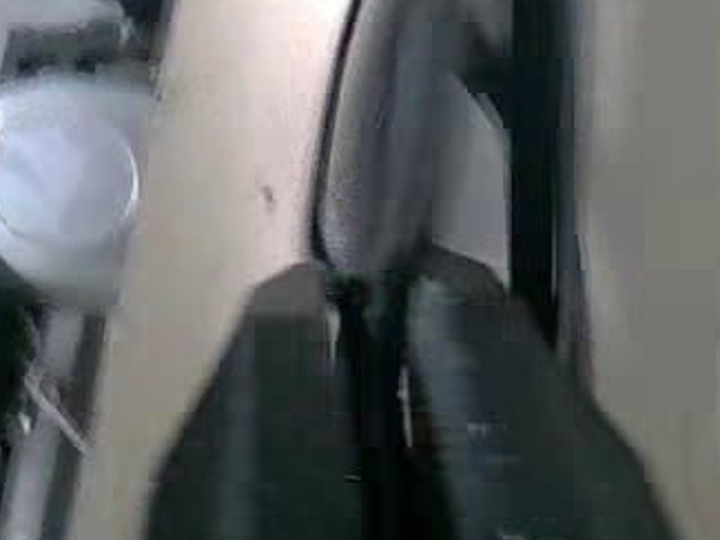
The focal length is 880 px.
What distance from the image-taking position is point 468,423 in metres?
0.066

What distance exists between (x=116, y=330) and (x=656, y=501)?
0.096 meters

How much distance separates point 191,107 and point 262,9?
0.79 inches

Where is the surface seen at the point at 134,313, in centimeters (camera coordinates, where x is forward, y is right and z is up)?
(13.9, -3.6, -0.7)

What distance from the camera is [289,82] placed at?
0.445 feet

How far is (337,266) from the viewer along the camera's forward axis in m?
0.095

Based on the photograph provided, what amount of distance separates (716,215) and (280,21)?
73mm

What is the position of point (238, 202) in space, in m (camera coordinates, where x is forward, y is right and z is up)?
(0.135, -0.019, 0.011)

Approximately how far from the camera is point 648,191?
109 mm

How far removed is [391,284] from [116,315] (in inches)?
2.58

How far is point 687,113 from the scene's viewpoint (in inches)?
4.35

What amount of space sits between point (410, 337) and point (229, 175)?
2.71 inches

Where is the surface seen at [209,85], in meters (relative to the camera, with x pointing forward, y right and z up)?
(0.143, -0.025, 0.031)

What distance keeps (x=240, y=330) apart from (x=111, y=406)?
7.1cm

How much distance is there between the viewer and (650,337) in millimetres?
106

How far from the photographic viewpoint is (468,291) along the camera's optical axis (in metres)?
0.080

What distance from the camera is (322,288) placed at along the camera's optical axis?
8.4cm

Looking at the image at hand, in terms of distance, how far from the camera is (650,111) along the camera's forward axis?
111 mm

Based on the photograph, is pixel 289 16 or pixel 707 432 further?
pixel 289 16

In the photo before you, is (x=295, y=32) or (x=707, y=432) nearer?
(x=707, y=432)
